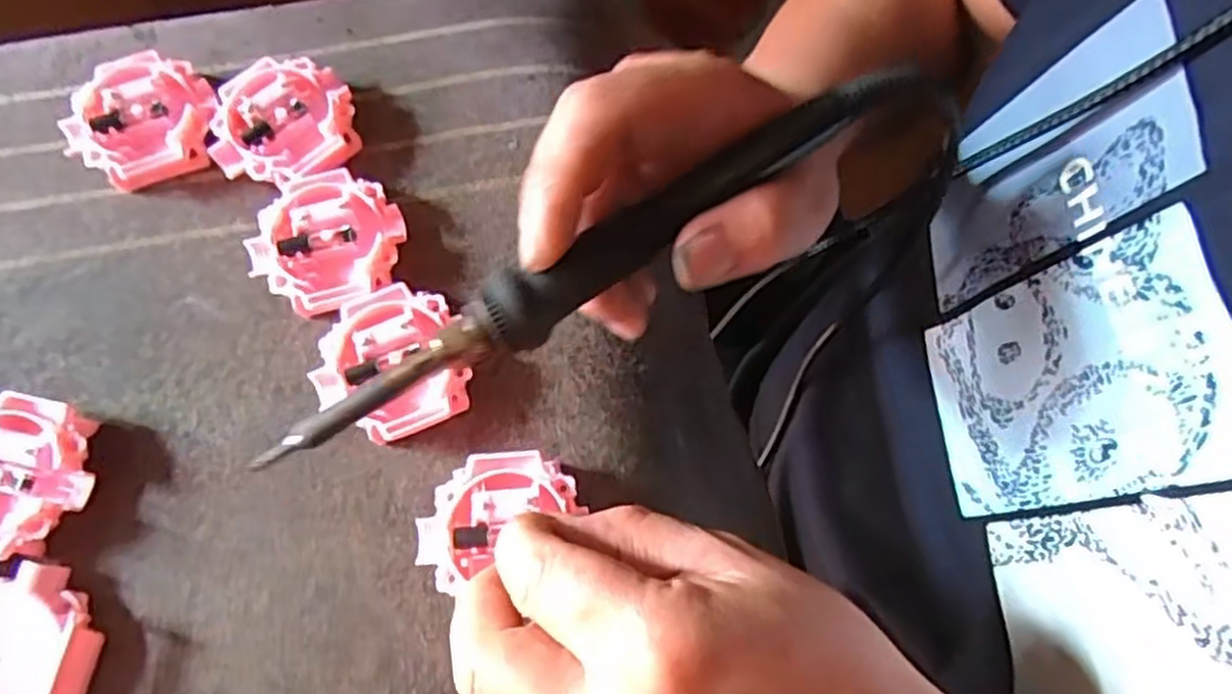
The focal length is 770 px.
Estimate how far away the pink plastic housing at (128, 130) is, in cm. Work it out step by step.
Edges: (58, 122), (210, 121)
Real span ≈ 6.0 cm
Span in the image = √((210 - 58)² + (122 - 121)²) = 152 px
Distance from the camera = focal length × real span / span in the image = 770 × 6.0 / 152 = 30.4 cm
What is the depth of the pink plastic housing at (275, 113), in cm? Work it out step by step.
Edges: (208, 148), (361, 148)
Real span ≈ 6.0 cm
Span in the image = 361 - 208 = 153 px
Distance from the camera = focal length × real span / span in the image = 770 × 6.0 / 153 = 30.2 cm
